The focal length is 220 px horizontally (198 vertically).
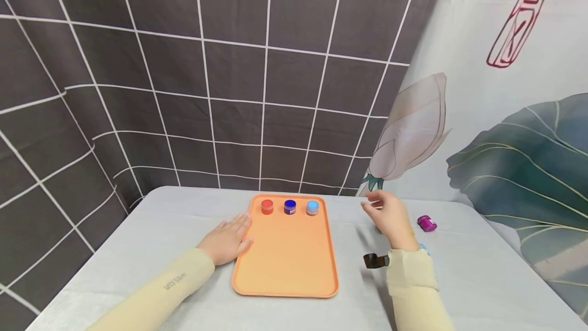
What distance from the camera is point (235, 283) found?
428 mm

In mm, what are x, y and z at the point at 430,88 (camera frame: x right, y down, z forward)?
(317, -195, 491)

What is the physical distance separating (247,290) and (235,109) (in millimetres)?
428

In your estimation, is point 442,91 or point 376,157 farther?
point 376,157

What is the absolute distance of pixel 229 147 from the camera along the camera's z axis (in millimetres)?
581

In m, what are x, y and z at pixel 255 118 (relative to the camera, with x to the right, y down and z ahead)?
(-0.088, -0.129, 0.536)

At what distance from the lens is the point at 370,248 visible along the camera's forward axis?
1.731 feet

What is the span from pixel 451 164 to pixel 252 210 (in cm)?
57.5

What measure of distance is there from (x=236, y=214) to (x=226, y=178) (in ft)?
0.467

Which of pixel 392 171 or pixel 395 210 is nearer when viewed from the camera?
pixel 395 210

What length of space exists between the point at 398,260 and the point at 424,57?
448 millimetres

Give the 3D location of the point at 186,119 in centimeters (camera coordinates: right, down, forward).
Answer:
(-25.7, -12.4, 53.0)

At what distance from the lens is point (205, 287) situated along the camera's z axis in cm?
41.7

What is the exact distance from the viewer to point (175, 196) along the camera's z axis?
63.2 cm

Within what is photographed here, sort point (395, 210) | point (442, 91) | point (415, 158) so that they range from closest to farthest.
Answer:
point (395, 210)
point (442, 91)
point (415, 158)

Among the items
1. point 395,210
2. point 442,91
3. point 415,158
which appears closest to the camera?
point 395,210

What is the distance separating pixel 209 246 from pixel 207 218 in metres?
0.115

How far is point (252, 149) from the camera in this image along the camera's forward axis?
23.15 inches

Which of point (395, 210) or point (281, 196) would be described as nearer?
point (395, 210)

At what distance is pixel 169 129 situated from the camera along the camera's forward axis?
0.549 m

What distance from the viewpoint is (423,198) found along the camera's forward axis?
67.8 centimetres

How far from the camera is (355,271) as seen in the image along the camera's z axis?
18.48 inches

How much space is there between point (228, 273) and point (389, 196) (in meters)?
0.376
